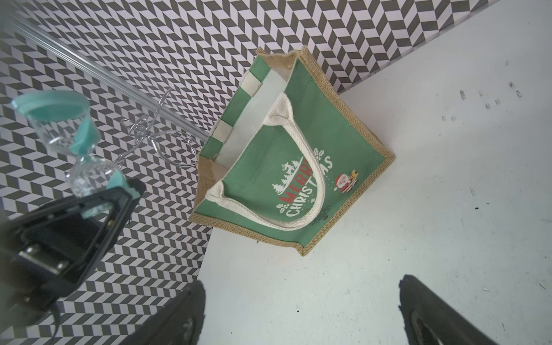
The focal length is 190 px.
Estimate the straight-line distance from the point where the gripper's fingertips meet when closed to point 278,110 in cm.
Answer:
17.5

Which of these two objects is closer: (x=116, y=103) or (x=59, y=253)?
(x=59, y=253)

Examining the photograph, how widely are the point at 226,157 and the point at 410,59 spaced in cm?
44.4

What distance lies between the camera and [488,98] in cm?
28.5

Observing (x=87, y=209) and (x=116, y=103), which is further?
(x=116, y=103)

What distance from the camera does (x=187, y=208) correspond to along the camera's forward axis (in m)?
0.780

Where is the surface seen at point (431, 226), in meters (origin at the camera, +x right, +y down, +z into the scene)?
(0.201, 0.061, 0.268)

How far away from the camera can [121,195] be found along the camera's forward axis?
7.91 inches

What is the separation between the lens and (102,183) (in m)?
0.201

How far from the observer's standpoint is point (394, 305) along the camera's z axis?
260 mm

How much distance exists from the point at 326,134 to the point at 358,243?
0.182 meters

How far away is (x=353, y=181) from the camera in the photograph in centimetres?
35.4

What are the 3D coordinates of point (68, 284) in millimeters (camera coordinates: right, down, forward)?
(-188, 84, 165)

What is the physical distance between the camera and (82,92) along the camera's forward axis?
0.613 meters

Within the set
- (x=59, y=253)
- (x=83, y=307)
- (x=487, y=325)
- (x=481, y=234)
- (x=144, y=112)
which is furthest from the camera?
(x=144, y=112)

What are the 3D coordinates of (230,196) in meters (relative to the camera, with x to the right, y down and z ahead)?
(-0.073, 0.021, 0.251)

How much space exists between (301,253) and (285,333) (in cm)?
13.5

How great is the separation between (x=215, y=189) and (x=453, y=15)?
51.4 cm

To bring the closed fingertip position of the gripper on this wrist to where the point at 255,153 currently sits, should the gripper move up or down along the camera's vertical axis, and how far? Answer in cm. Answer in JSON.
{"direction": "up", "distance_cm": 8.0}

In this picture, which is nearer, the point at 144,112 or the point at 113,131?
the point at 113,131

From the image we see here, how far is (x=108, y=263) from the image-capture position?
58.4 centimetres

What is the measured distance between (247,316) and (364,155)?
0.413 m

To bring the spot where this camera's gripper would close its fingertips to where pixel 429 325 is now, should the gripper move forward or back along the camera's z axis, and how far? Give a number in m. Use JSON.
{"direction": "back", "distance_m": 0.031}

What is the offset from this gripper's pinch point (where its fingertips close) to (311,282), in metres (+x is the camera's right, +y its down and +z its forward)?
(0.042, 0.130, 0.268)

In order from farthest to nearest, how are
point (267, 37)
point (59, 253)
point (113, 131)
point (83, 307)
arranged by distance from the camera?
point (113, 131), point (83, 307), point (267, 37), point (59, 253)

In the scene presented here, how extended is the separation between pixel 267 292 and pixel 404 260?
291 millimetres

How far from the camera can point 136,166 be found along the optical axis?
0.674 meters
